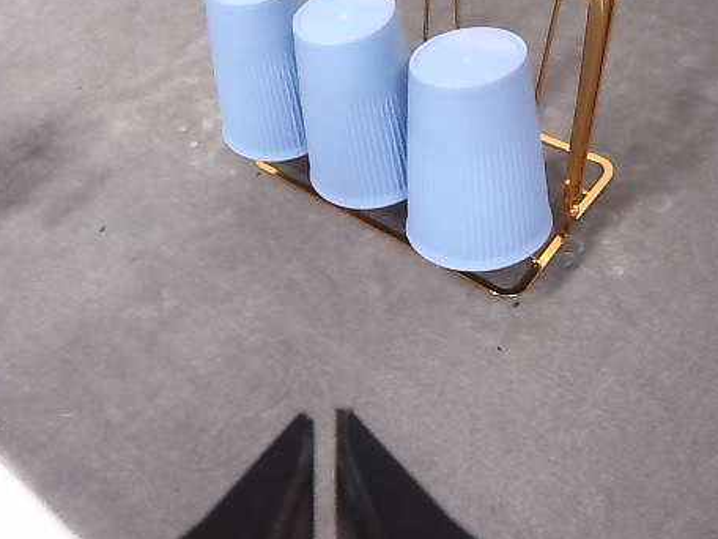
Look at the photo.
**Question:** Could you figure out which of the surface at (595, 0) and the surface at (111, 249) is farther away? Reply in plain English.
**Answer:** Farther: the surface at (111, 249)

**Question:** Which is the more faraway one, the cupholder near (586, 79) or the surface at (315, 182)? Reply in plain English.
**Answer:** The surface at (315, 182) is further.

**Question:** Can you tell how far the surface at (460, 223) is from the camera? Reply in plain English.
**Answer:** 37.5 cm or so.

**Question:** For this image, determine the depth of the surface at (30, 525). Reply in plain English.
**Answer:** Estimated at 38.7 cm.

**Question:** What distance is the surface at (470, 501) from the camera at? Reply in plain English.
**Answer:** 36.4 cm, roughly.

